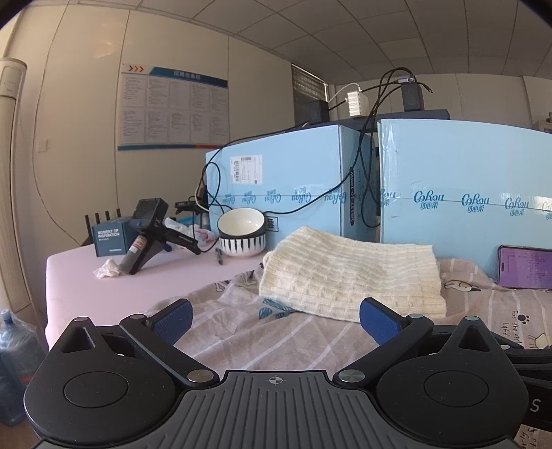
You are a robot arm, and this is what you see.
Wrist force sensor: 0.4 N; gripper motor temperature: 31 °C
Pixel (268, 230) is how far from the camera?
25.3 inches
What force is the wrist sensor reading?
0.4 N
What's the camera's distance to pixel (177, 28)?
70.2 inches
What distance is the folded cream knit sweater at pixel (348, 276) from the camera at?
12.7 inches
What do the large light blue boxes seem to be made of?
Cardboard
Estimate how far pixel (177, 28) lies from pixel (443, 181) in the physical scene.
108.7 inches
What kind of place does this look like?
It looks like an indoor workspace with tables, large boxes and a notice posted on the wall.
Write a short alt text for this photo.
Black gripper facing a cloth-covered table indoors
